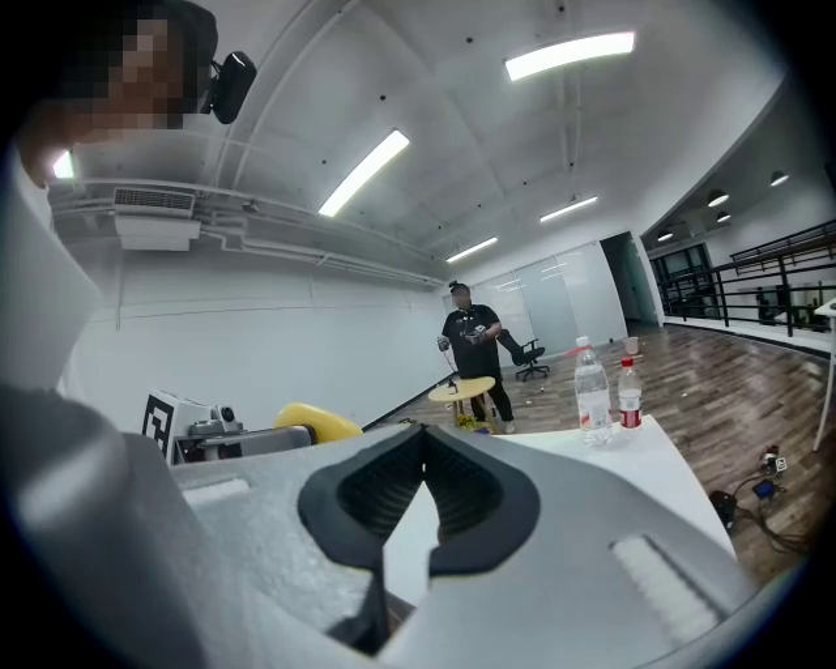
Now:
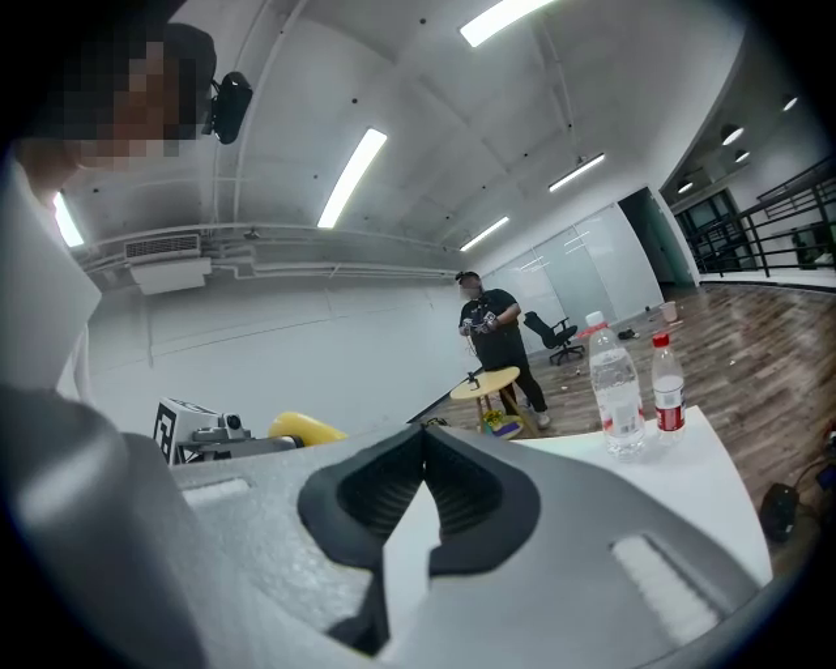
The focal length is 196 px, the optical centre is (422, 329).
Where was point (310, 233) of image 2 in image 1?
[306, 216]
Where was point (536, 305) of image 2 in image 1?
[509, 323]
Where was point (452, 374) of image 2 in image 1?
[422, 378]
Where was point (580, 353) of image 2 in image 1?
[545, 372]
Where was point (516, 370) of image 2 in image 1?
[491, 380]
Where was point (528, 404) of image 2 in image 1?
[495, 413]
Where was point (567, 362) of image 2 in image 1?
[532, 379]
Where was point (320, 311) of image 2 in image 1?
[302, 298]
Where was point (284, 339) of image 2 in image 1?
[260, 320]
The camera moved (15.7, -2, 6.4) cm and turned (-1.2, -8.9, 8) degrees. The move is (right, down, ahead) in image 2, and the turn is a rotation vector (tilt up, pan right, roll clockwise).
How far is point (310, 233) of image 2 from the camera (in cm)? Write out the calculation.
In image 1: (306, 216)
Lens distortion: too large to triangulate
Depth: about 263.7 cm
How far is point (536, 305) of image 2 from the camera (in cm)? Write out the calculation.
In image 1: (509, 323)
Lens distortion: too large to triangulate
Depth: about 436.6 cm
